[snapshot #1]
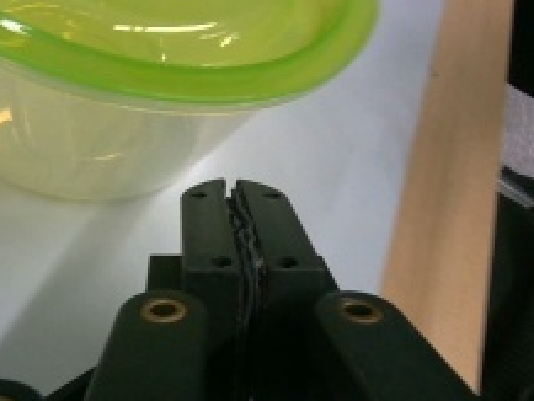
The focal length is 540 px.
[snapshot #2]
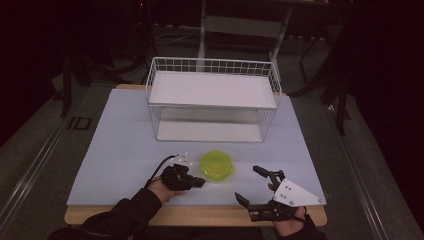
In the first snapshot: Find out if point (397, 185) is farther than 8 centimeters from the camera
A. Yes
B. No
A
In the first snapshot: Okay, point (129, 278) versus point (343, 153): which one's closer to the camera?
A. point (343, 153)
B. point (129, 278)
B
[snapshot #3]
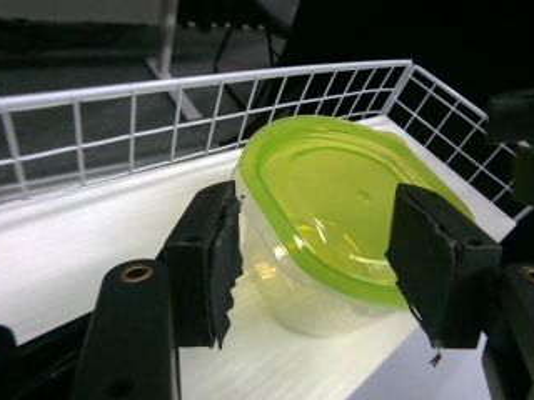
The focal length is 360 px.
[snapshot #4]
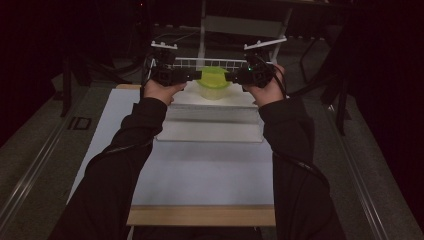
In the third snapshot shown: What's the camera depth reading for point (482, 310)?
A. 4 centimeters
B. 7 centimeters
B
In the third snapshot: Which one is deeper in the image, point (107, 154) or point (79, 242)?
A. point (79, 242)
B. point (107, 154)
B
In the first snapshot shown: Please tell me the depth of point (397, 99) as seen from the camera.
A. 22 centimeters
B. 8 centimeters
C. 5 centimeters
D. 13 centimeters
A
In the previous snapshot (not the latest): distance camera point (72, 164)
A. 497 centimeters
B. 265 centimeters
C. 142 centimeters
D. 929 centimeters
C
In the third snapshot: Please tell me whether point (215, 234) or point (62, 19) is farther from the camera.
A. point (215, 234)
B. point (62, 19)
B
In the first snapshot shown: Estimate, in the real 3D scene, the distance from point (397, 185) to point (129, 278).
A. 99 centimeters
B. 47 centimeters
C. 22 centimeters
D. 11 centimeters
D
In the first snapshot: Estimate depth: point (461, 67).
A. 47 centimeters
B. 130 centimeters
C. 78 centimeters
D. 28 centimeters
D
